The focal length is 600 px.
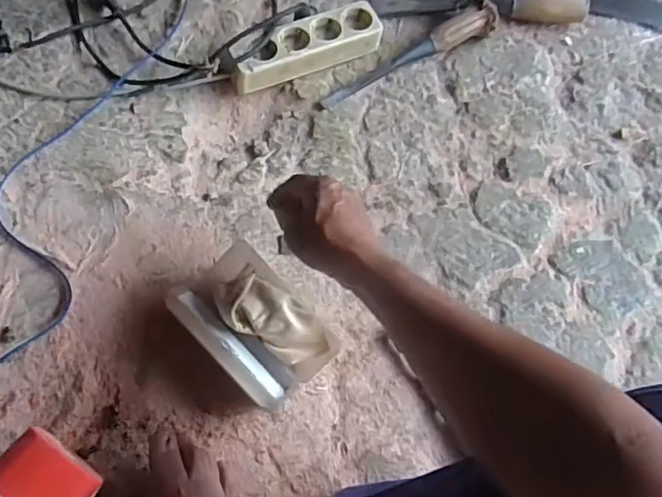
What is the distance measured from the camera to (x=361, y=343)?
2.134 feet

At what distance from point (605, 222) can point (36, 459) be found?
2.168 feet

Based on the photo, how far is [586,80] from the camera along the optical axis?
860 millimetres

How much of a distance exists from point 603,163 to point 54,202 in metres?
0.66

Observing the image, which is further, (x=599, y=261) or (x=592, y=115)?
(x=592, y=115)

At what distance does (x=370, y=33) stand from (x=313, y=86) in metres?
0.10

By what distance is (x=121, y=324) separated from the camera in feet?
1.95

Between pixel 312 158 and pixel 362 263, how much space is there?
30.0 cm

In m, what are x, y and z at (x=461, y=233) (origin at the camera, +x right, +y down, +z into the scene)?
(0.144, -0.014, 0.724)

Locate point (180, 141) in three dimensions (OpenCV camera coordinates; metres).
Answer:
(-0.183, -0.127, 0.714)

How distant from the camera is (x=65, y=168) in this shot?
0.67m

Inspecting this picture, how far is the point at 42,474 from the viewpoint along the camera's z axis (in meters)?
0.40

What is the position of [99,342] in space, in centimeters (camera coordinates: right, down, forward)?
(-23.7, 9.6, 57.9)

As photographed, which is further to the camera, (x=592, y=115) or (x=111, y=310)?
(x=592, y=115)

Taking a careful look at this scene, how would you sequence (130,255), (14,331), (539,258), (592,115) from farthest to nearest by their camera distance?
(592,115), (539,258), (130,255), (14,331)

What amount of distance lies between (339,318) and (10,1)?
60.6 cm

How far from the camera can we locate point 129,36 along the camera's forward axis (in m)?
0.77

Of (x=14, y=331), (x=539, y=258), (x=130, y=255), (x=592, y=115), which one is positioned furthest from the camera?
(x=592, y=115)

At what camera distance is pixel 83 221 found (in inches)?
25.19

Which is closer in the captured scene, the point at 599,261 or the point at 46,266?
the point at 46,266

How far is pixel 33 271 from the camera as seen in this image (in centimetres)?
60.2

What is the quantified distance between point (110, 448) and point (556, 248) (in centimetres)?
53.2

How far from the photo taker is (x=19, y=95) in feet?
2.31
